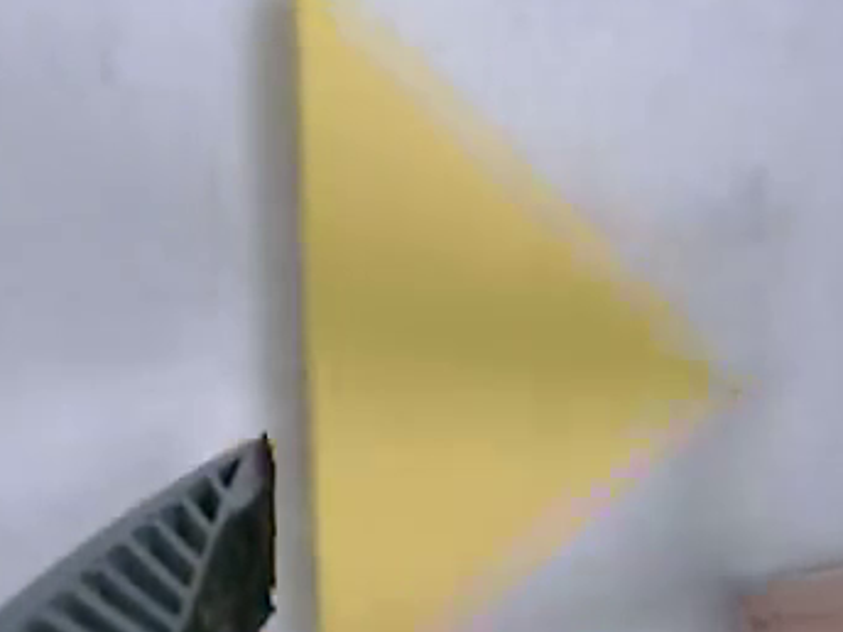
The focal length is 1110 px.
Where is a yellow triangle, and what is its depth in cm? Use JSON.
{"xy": [447, 344], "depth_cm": 13.3}
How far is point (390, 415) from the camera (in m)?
0.135
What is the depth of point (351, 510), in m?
0.140
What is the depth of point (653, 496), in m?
0.143
